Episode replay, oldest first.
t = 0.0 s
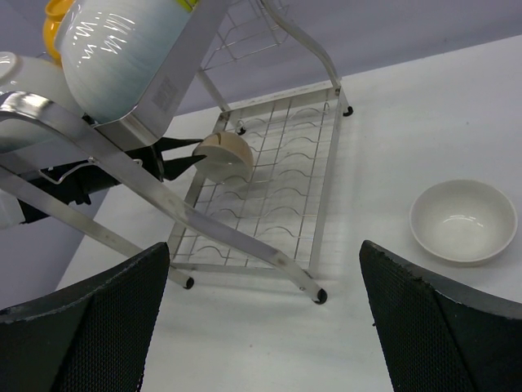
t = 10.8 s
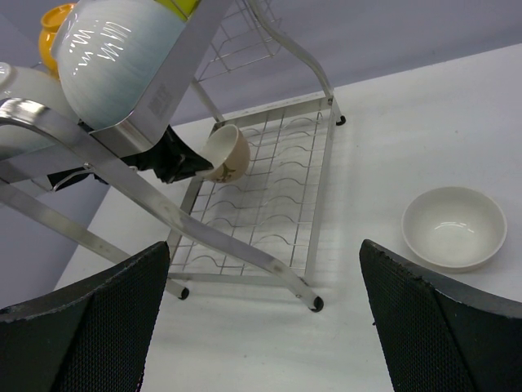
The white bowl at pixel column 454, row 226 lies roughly thirty-nine centimetres from the fingertips.
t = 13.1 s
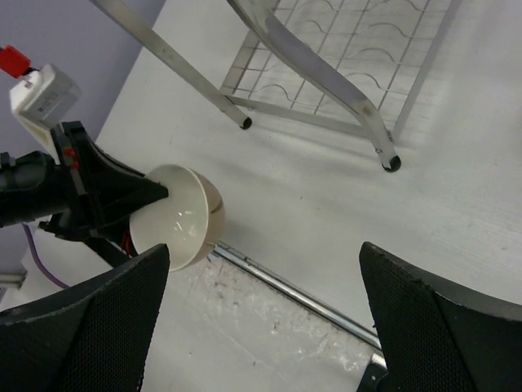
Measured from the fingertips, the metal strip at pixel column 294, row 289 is thirty-one centimetres away.
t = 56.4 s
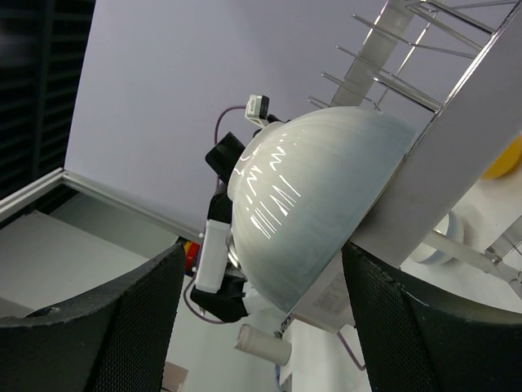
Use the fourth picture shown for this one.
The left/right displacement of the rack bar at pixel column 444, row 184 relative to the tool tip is seven centimetres to the right.
